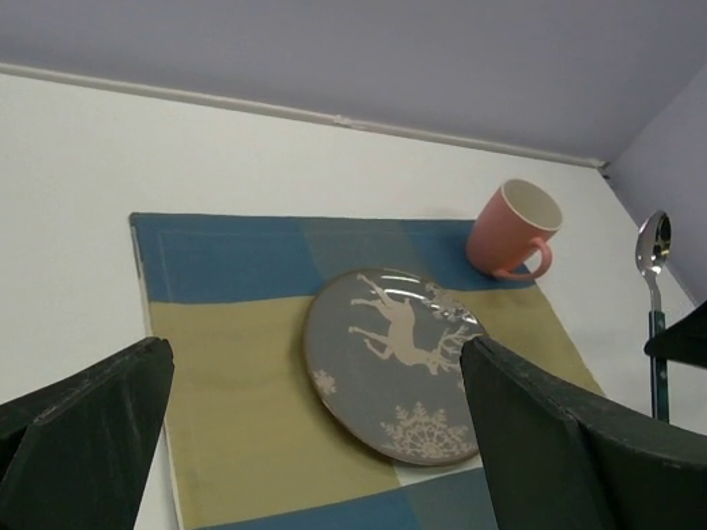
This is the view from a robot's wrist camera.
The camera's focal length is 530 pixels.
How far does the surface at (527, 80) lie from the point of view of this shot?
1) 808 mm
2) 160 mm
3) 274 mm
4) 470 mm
1
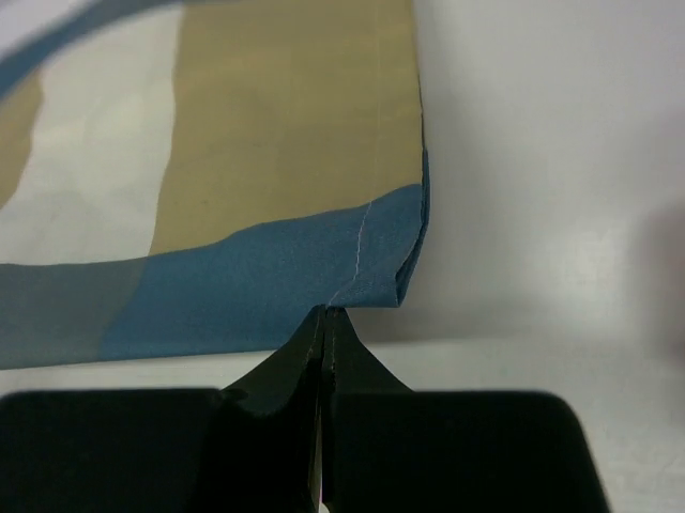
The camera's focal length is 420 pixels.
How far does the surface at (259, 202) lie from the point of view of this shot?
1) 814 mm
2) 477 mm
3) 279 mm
3
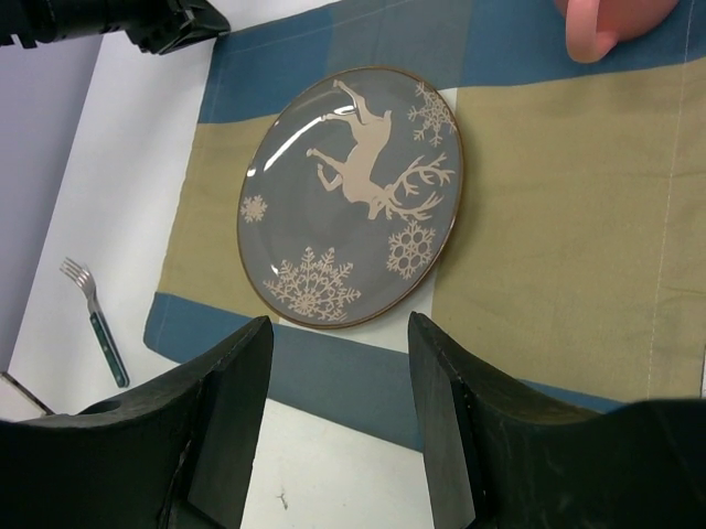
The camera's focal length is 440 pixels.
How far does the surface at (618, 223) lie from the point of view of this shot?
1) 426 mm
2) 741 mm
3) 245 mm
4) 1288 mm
3
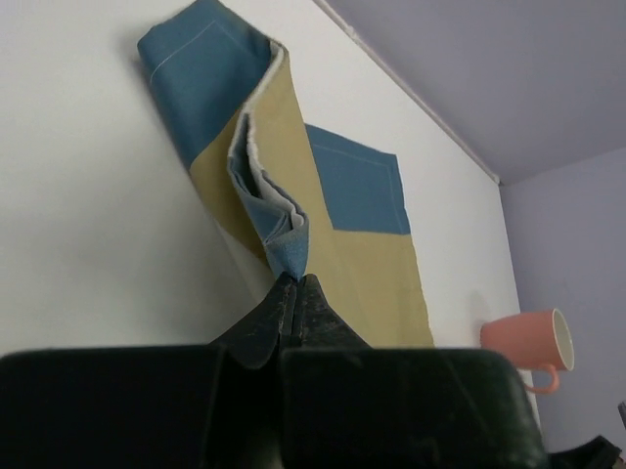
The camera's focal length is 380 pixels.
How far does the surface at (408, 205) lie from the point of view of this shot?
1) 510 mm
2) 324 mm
1
